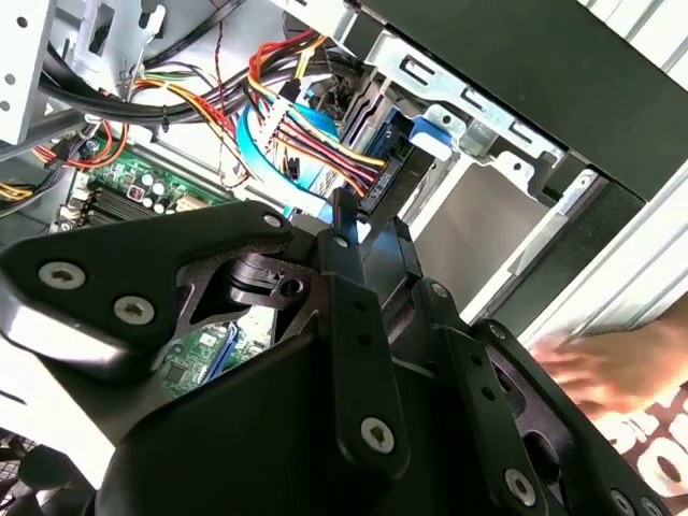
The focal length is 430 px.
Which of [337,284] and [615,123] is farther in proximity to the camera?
[615,123]

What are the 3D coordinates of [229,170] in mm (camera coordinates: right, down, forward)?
(-84, -64, 316)

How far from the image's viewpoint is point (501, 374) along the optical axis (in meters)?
0.113

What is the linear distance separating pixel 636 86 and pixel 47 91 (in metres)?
0.242

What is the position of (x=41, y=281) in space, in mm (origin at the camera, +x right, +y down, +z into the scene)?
(-45, 4, 63)

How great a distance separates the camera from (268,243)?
10.4 cm

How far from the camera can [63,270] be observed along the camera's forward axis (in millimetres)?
67

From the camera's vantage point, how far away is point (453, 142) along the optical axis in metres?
0.164

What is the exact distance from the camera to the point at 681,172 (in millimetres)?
341

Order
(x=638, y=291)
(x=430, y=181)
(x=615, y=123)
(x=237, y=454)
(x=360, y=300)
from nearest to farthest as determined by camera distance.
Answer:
(x=237, y=454) < (x=360, y=300) < (x=615, y=123) < (x=430, y=181) < (x=638, y=291)

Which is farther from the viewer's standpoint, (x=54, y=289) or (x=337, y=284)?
(x=337, y=284)

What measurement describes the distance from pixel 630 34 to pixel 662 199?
0.138 metres

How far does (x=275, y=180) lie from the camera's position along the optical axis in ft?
0.532

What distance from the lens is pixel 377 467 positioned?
2.38 inches

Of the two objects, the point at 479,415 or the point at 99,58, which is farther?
the point at 99,58

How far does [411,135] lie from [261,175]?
0.059 metres

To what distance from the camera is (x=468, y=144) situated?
0.171 meters

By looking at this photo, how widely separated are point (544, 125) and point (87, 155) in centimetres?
29.5

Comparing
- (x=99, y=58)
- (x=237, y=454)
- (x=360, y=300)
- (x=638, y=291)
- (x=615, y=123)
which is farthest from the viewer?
(x=638, y=291)

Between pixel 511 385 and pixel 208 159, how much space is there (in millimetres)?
274

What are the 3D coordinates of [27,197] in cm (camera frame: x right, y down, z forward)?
(-22.2, -4.1, 29.6)

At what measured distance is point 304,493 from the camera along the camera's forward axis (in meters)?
0.060

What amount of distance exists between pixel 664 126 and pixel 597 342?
30.8cm
